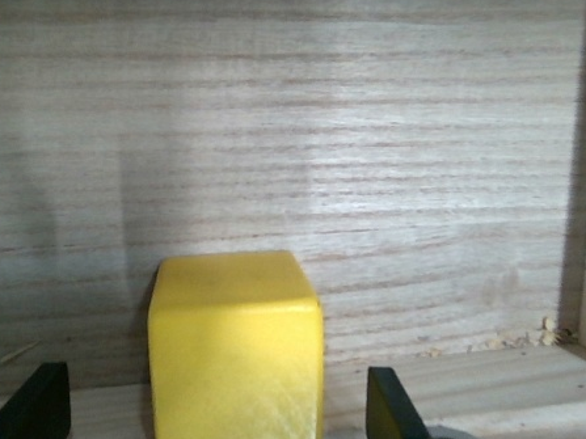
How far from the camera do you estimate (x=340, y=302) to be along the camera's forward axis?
19.9 centimetres

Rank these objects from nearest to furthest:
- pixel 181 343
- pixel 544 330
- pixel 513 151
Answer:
pixel 181 343, pixel 513 151, pixel 544 330

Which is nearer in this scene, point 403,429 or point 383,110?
point 403,429

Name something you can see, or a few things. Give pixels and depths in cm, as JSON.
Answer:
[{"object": "yellow block", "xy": [235, 351], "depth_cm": 14.6}]

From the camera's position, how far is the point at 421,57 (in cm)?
18.3

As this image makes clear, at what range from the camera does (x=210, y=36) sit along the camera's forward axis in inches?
6.61

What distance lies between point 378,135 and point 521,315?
96 mm

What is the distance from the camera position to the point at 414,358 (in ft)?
0.685

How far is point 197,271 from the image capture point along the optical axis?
169 mm

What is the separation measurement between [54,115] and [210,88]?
5.4 centimetres

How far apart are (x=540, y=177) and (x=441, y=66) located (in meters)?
0.060

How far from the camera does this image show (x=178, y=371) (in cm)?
14.4

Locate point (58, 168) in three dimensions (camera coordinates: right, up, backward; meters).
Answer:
(-0.081, 0.018, -0.169)

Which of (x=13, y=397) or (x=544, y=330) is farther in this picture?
(x=544, y=330)

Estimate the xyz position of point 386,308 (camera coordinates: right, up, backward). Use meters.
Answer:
(0.036, -0.035, -0.203)

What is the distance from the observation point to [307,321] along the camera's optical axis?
0.148m

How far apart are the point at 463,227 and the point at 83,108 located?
0.147m

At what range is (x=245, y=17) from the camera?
169 millimetres
